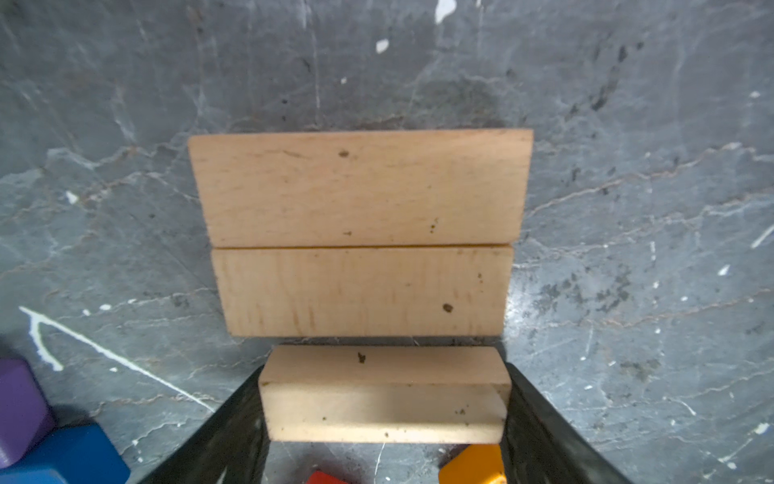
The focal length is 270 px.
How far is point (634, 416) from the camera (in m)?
0.10
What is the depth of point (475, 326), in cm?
7.3
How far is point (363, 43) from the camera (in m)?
0.07
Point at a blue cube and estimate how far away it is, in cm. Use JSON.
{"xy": [76, 456], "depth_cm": 9.9}
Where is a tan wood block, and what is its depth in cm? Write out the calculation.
Pixel: (364, 187)
Edge pixels: (198, 192), (526, 186)
Apparent span = sqrt((526 - 198)**2 + (192 - 186)**2) = 328 px
Physical span ~ 7.4 cm
Depth = focal length * physical span / apparent span = 270 * 7.4 / 328 = 6.1 cm
